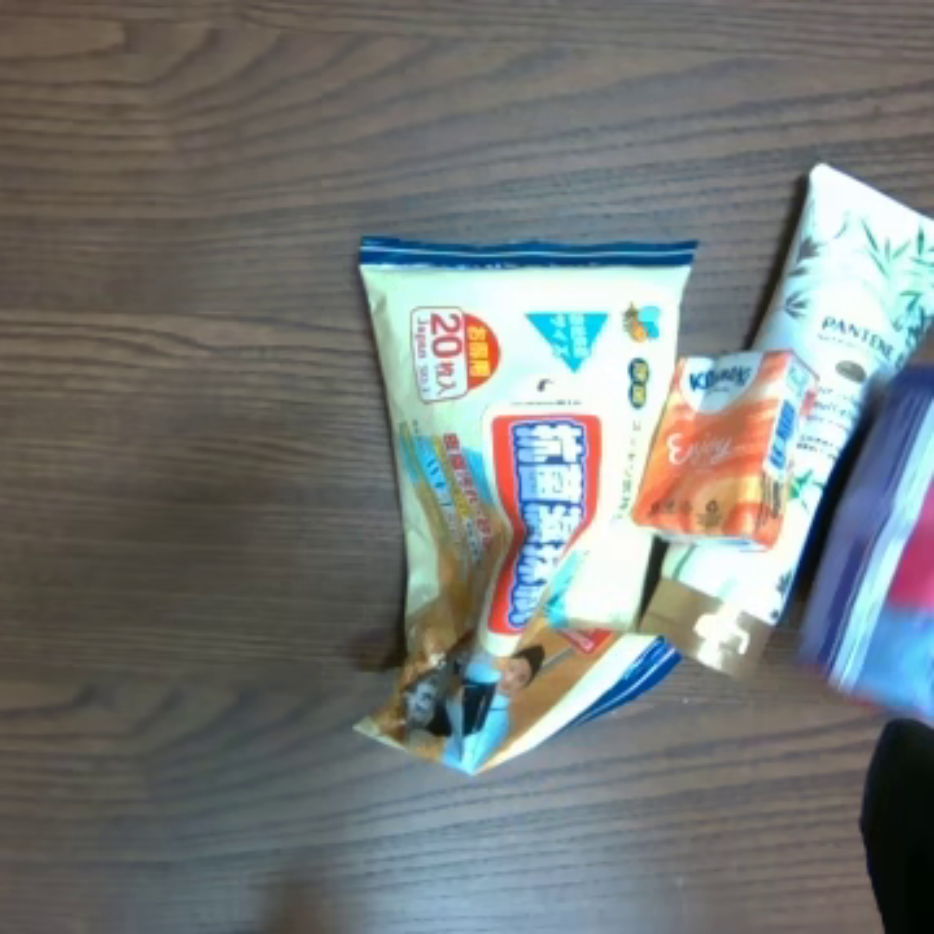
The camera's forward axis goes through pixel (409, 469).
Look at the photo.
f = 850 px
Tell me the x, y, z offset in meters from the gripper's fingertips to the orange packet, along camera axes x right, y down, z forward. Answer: (0.135, -0.064, 0.240)
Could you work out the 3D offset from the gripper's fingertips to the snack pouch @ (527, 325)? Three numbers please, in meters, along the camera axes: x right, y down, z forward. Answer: (0.048, -0.089, 0.233)
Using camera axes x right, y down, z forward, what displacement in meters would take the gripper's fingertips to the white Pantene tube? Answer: (0.192, -0.119, 0.247)
